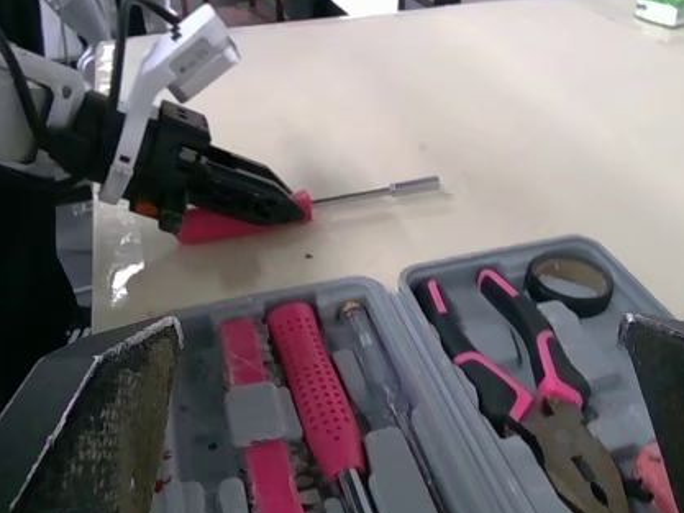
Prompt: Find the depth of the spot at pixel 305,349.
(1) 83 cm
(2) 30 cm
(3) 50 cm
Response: 2

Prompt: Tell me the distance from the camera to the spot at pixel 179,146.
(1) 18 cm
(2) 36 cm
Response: 2

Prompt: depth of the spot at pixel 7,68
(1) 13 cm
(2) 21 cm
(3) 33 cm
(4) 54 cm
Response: 3

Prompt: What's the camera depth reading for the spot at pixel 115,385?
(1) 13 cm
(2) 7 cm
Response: 2

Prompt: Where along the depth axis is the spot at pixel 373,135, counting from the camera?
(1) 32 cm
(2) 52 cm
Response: 2

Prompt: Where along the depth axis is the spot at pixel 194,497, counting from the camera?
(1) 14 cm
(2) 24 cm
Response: 2

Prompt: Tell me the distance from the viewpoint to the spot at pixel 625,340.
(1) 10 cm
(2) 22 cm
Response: 1

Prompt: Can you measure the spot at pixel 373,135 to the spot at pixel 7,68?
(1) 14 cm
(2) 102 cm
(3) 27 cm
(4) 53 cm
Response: 3

